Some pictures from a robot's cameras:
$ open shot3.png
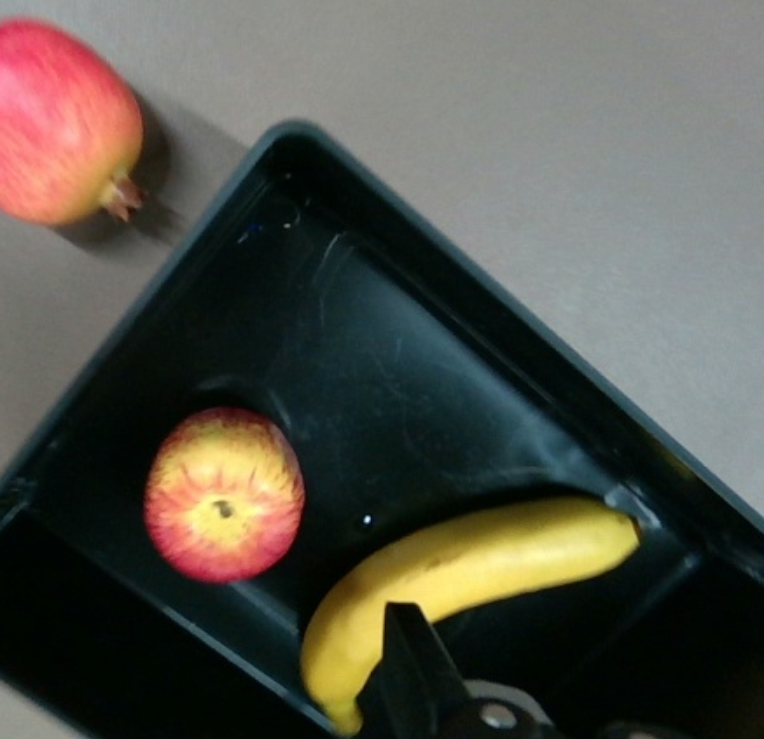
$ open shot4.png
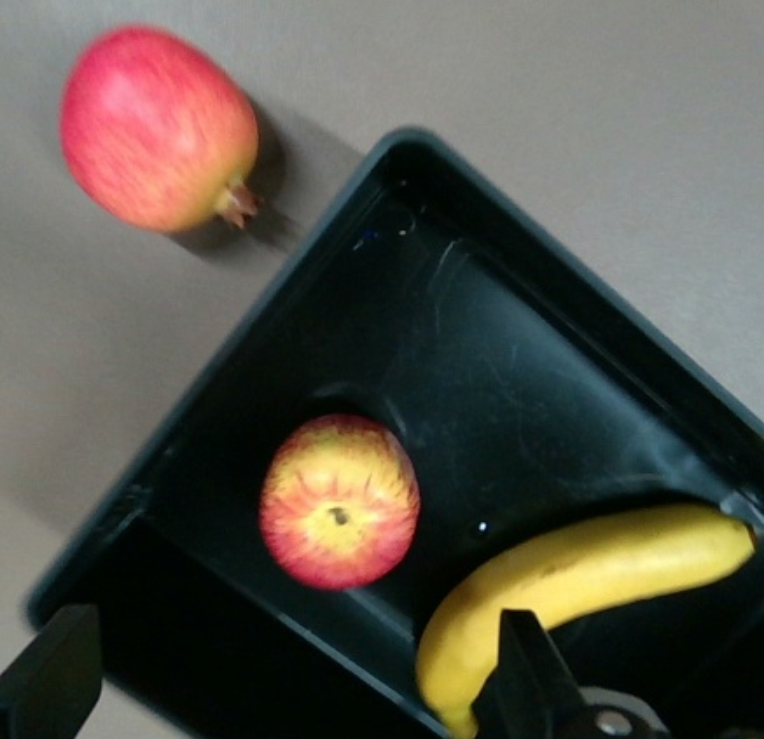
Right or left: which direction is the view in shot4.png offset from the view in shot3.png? left
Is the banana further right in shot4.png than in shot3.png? yes
